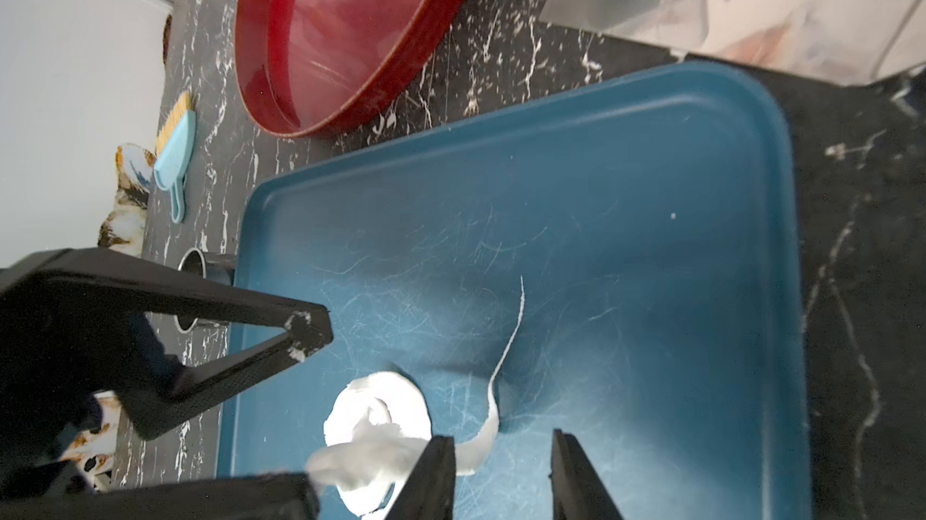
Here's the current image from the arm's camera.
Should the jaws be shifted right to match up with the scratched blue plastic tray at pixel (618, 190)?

yes

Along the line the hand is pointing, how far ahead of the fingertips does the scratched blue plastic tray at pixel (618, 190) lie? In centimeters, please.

Estimated 8cm.

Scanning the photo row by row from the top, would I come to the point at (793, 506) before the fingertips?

No.

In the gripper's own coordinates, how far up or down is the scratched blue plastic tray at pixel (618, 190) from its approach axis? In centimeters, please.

Shift 4cm up.

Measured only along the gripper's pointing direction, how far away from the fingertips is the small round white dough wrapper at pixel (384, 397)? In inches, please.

I'd say 3in.

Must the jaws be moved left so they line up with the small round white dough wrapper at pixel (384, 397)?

yes

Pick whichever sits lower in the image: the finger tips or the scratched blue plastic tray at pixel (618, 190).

The finger tips are lower in the image.

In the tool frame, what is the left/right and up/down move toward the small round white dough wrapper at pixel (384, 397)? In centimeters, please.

Shift 7cm to the left and 7cm down.

